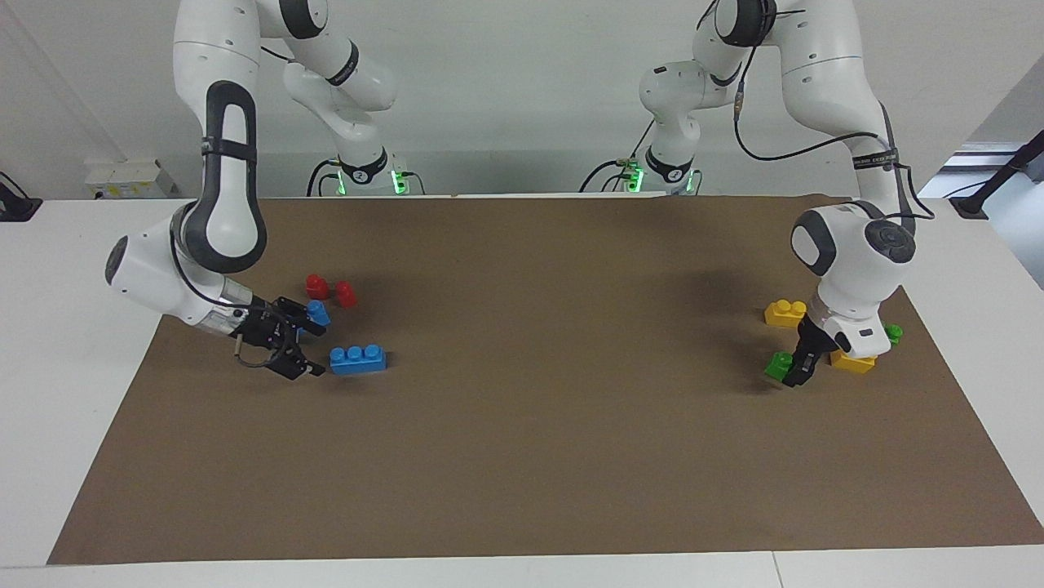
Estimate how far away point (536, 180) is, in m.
2.041
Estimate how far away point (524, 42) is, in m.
1.563
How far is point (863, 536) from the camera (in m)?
0.808
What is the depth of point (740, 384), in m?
0.955
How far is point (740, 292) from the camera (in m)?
1.082
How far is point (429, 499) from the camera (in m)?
0.831
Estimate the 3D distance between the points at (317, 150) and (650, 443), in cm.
159.4
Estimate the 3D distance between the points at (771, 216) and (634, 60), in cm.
74.5
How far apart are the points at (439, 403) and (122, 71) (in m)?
1.572
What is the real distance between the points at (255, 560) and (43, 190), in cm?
201.3
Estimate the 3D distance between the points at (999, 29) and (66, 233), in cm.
269.9
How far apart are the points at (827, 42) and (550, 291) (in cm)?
63.3
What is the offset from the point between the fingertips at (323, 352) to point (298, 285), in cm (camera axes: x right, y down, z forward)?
-11.6, -12.5, 15.5
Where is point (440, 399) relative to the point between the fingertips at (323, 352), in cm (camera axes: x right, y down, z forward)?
21.2, 9.0, 1.6
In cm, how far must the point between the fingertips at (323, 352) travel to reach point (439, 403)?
23.2
